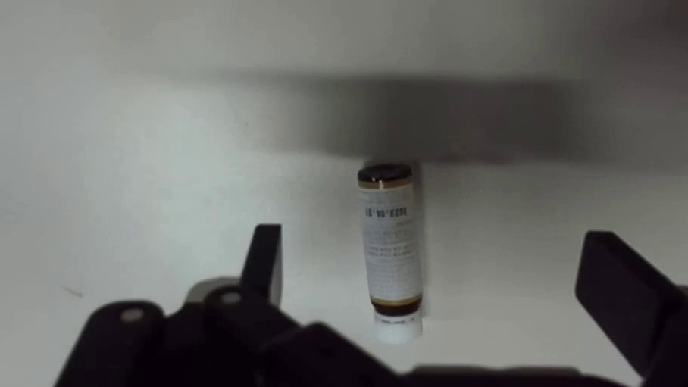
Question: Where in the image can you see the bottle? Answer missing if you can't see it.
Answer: (391, 243)

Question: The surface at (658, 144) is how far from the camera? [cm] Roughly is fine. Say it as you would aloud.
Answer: twenty-five centimetres

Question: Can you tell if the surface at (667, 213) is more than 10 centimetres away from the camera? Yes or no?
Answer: yes

